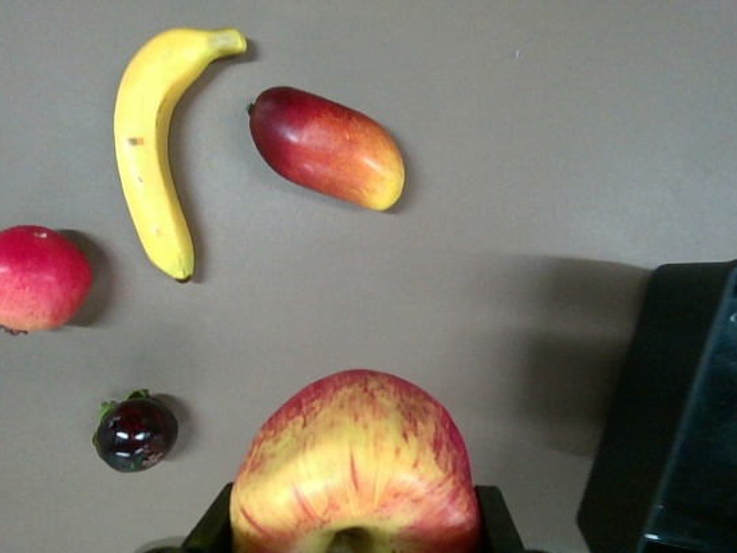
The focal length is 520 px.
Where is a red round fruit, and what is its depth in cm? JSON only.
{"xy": [28, 273], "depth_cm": 36.8}
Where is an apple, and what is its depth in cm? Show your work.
Pixel: (355, 509)
Edge pixels: (231, 506), (477, 506)
Apparent size = 477 - 231 = 246 px
Physical size ~ 6.3 cm
Distance = focal length * physical size / apparent size = 520 * 6.3 / 246 = 13.3 cm
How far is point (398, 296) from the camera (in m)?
0.43
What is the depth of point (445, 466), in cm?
13.1
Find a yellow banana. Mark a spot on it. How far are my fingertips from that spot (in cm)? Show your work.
Where the fingertips would meet: at (361, 523), depth ~ 16.4 cm
Yellow banana: at (170, 60), depth ~ 37.0 cm
Ahead = object depth - fingertip depth = 37.0 - 16.4 = 20.6 cm
Right of the fingertips ~ -15.0 cm
Down from the fingertips ~ -25.4 cm
Straight-line distance = sqrt(ahead**2 + right**2 + down**2) = sqrt(20.6**2 + (-15.0)**2 + (-25.4)**2) = 36.0 cm
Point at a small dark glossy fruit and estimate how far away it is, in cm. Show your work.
Pixel: (136, 435)
Edge pixels: (122, 402), (149, 467)
Apparent size = sqrt((149 - 122)**2 + (467 - 402)**2) = 70 px
Physical size ~ 5.7 cm
Distance = focal length * physical size / apparent size = 520 * 5.7 / 70 = 42.3 cm
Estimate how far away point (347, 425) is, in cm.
13.0
